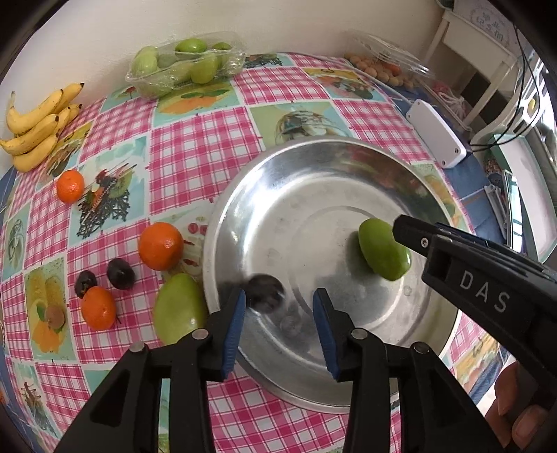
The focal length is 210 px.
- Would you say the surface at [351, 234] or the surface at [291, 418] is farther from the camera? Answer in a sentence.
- The surface at [351, 234] is more distant.
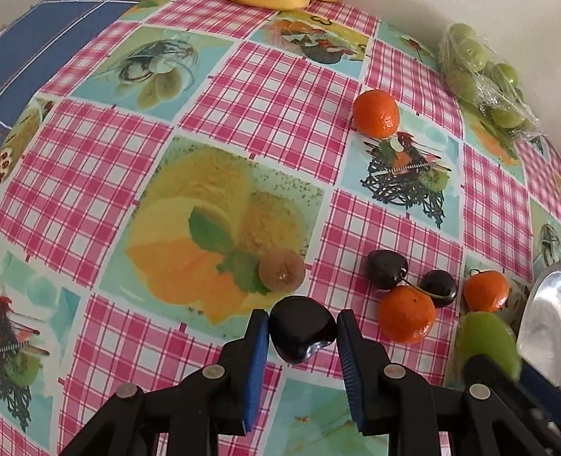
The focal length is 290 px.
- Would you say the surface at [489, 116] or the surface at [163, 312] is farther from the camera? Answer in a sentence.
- The surface at [489, 116] is more distant.
